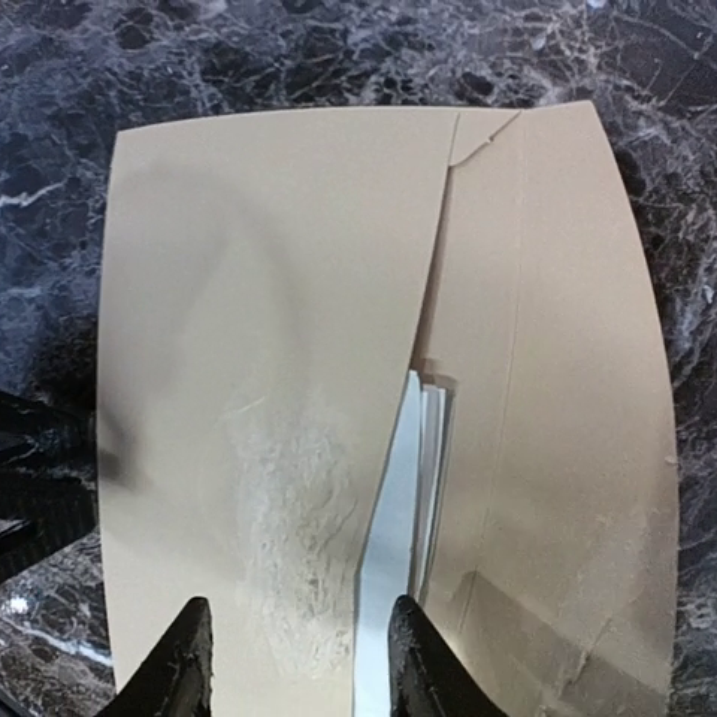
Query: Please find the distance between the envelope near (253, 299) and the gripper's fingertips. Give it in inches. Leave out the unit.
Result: 2.9
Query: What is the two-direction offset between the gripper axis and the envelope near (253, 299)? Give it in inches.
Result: 0.5 left; 1.9 up
